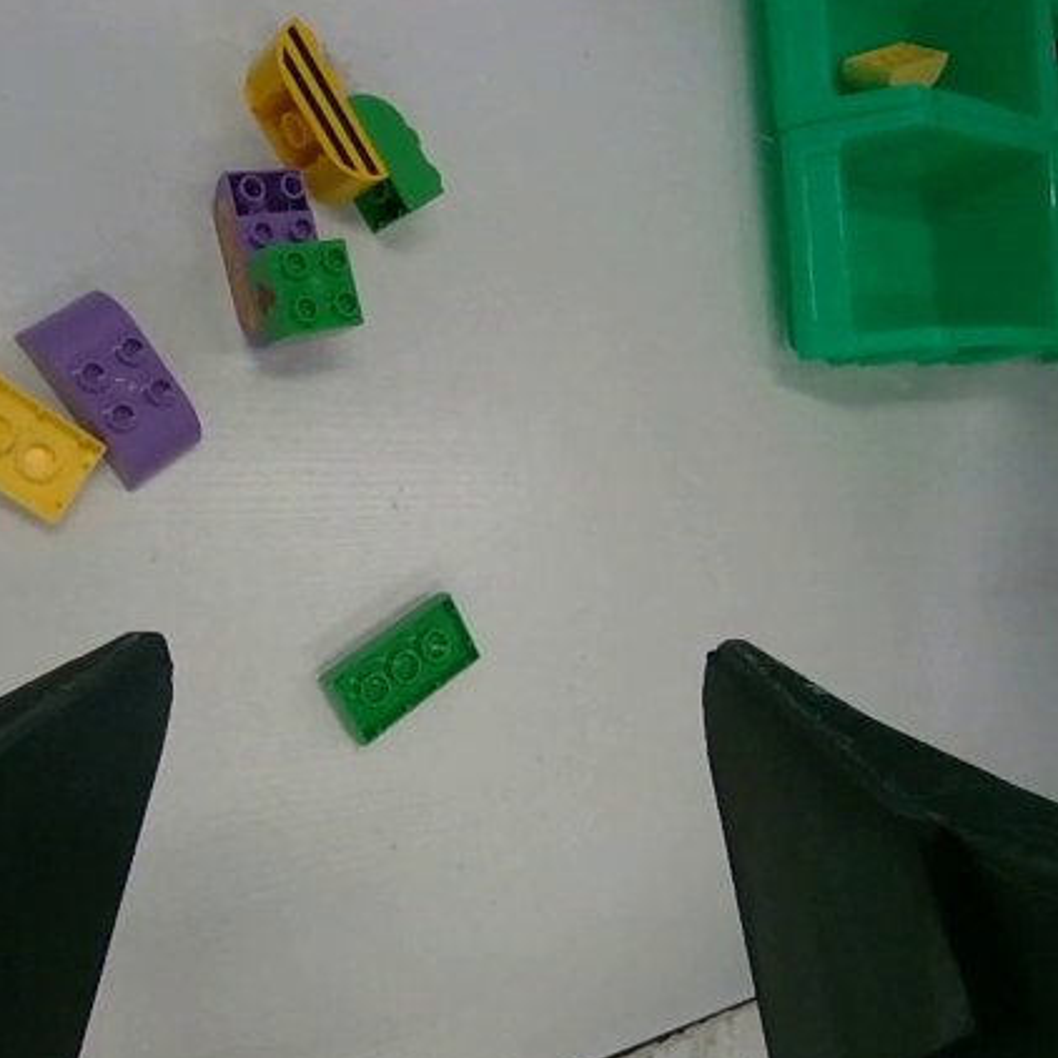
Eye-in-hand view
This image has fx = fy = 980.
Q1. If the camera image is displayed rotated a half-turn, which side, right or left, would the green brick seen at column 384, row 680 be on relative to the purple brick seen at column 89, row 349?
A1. Left.

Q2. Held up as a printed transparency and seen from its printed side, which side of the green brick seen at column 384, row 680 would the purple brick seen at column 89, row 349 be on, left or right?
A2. Left.

